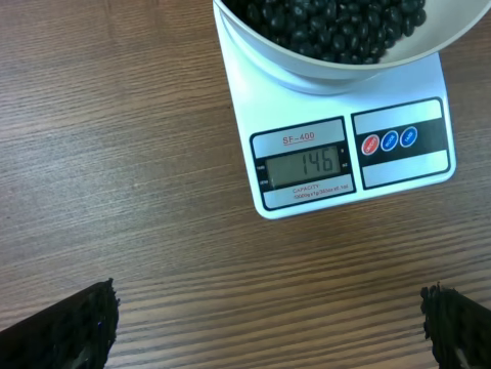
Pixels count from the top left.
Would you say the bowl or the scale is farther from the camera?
The scale
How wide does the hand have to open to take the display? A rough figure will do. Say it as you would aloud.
Two centimetres
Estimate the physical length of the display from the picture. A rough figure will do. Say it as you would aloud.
Five centimetres
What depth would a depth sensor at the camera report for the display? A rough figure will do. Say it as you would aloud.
Twenty-four centimetres
